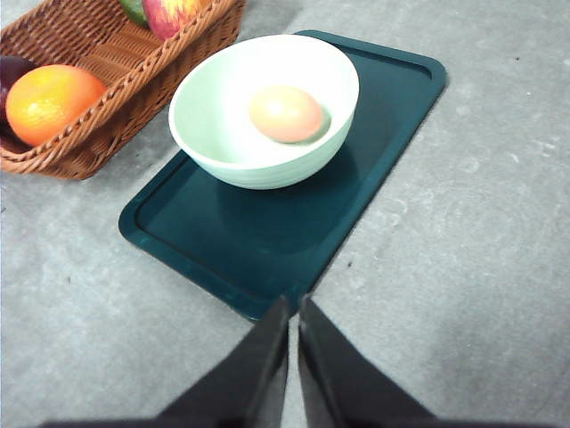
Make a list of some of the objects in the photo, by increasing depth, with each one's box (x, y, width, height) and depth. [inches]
- dark green tray: [119, 31, 327, 288], 11.2 in
- brown egg: [249, 86, 74, 57], 11.9 in
- orange fruit: [6, 64, 100, 82], 12.1 in
- light green bowl: [169, 35, 190, 154], 12.5 in
- brown wicker basket: [0, 0, 246, 179], 12.6 in
- dark purple fruit: [0, 55, 37, 69], 13.4 in

